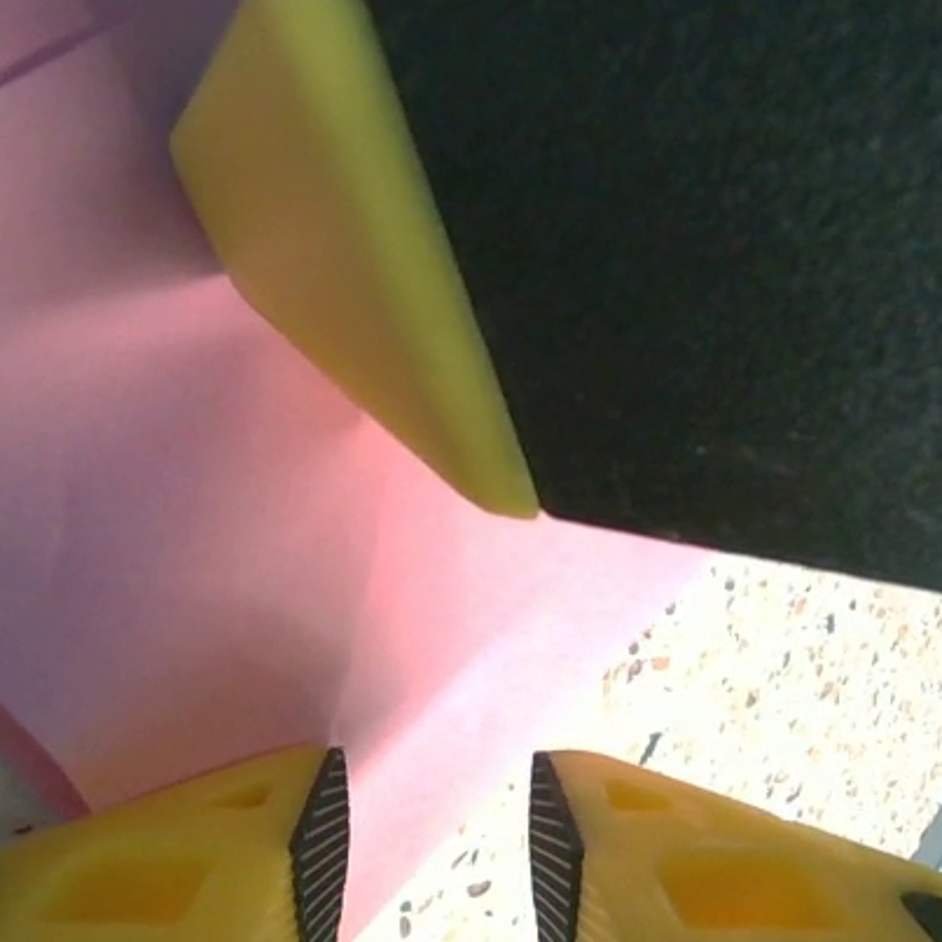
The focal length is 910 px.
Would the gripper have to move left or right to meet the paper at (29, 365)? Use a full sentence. Aligning the TCP with the paper at (29, 365) requires a shift to the left.
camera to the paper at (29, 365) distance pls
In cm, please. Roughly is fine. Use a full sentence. Along the camera's viewing axis, the paper at (29, 365) is 7 cm out.
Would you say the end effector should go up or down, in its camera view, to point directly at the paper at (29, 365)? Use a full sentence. To be aimed dead at the paper at (29, 365), I should move in my camera view up.
